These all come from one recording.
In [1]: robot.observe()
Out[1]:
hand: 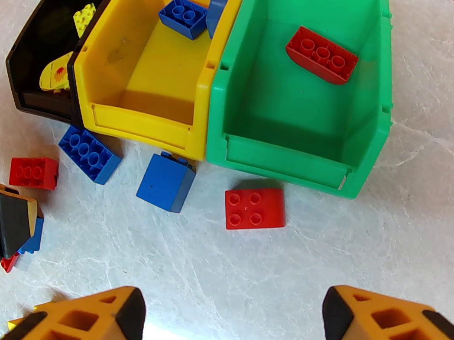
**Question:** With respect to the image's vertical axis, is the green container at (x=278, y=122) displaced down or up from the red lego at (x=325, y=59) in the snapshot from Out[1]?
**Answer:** down

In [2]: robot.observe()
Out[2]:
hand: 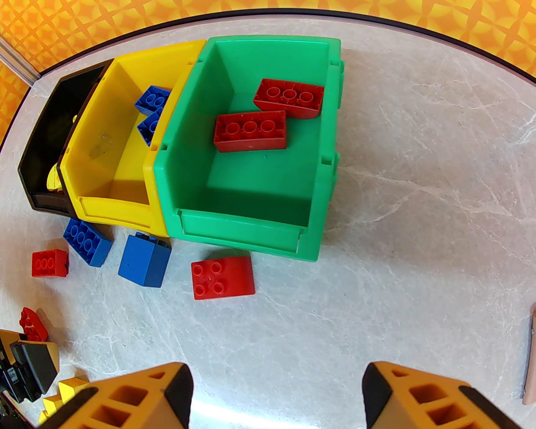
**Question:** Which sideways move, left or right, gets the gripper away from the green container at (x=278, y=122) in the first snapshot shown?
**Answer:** left

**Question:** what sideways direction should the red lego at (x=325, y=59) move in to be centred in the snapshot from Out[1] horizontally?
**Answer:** left

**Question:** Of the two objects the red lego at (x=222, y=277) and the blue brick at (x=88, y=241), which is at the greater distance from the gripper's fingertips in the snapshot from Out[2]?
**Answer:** the blue brick

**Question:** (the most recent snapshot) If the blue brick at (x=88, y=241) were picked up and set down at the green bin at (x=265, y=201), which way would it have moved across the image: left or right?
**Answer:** right

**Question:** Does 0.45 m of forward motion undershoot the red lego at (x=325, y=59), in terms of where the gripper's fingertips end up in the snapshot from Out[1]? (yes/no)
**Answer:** no

